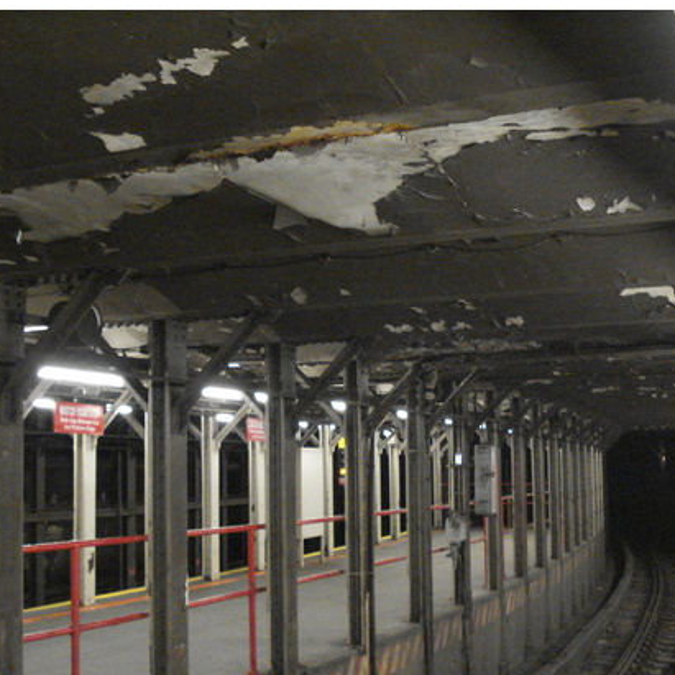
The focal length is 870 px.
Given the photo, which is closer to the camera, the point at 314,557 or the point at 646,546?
the point at 314,557

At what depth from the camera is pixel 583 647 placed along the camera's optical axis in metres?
14.2

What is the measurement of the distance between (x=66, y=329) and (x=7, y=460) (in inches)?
30.7

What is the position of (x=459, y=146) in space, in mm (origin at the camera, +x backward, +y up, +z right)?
(-3534, 761, 486)

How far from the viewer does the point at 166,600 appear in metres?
5.70

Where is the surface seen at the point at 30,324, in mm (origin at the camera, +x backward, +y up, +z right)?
(-5888, 86, -2052)

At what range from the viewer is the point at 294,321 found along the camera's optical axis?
6.98 m

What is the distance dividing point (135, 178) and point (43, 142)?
0.66m

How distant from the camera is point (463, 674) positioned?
10.2 meters

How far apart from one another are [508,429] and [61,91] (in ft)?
41.2

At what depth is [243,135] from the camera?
3091mm

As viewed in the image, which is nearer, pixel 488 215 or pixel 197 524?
pixel 488 215

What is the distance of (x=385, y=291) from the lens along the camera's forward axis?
232 inches

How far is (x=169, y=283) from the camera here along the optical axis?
589 centimetres

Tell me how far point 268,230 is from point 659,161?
1904 mm

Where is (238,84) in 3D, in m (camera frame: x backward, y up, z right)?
(-2.80, 0.79, -0.31)

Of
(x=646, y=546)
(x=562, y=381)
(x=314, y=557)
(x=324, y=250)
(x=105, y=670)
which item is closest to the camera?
(x=324, y=250)

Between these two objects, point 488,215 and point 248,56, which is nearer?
point 248,56

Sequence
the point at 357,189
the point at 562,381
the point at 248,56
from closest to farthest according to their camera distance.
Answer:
the point at 248,56, the point at 357,189, the point at 562,381

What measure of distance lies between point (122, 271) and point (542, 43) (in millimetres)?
3044

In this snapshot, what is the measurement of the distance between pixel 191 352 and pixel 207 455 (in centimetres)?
390

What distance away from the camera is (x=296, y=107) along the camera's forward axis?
2.92 m

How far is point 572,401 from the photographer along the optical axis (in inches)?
644
